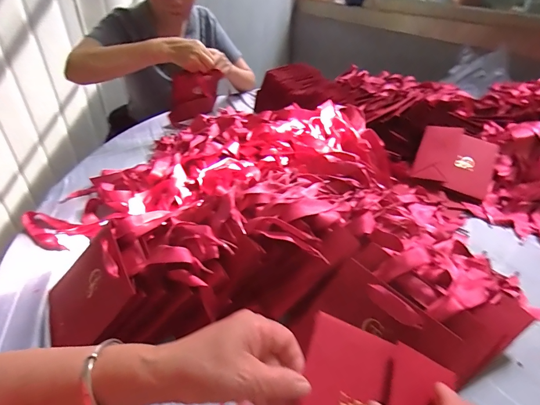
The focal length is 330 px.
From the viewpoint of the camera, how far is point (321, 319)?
302 mm

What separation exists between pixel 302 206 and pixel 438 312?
189mm

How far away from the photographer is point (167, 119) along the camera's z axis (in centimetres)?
93.9

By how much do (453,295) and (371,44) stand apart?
49.12 inches

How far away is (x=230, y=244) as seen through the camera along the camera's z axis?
0.385m

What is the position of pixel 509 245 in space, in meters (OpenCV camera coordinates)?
(0.405, 0.072, 0.565)

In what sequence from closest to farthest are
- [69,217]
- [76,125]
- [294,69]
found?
[69,217] → [294,69] → [76,125]

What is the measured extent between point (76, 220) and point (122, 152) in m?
0.260

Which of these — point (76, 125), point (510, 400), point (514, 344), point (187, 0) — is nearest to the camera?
point (510, 400)

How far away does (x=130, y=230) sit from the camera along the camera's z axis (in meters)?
0.410

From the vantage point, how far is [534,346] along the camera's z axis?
416mm

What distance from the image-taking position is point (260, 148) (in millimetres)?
587

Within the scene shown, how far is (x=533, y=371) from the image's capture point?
388 millimetres

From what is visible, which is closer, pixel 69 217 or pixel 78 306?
pixel 78 306

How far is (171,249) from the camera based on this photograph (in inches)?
14.01

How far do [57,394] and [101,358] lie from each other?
4.0cm

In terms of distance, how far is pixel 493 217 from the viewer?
61.8cm

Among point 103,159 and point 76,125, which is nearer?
point 103,159

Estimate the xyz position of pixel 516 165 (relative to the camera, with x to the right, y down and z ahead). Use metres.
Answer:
(0.485, -0.073, 0.658)

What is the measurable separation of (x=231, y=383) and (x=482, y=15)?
5.809 ft

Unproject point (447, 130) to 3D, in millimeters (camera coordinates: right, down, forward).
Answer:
(370, -151, 697)

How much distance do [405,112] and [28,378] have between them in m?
0.802

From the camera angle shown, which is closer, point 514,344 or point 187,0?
point 514,344
